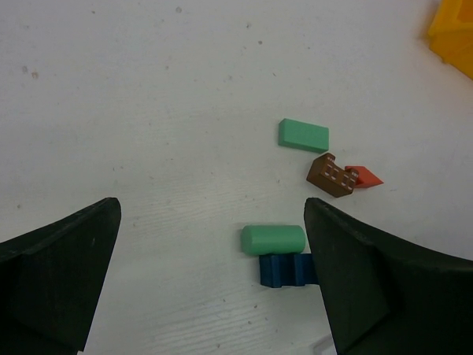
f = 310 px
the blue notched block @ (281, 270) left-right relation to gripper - Right
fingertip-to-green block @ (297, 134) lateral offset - Right: 9.1 cm
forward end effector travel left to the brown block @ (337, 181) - 13.2 cm
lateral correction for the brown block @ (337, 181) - Right
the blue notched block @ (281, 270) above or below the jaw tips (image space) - Below
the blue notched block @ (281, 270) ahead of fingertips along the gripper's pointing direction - 4.3 cm
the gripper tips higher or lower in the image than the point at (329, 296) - Higher
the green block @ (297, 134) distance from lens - 35.5 cm
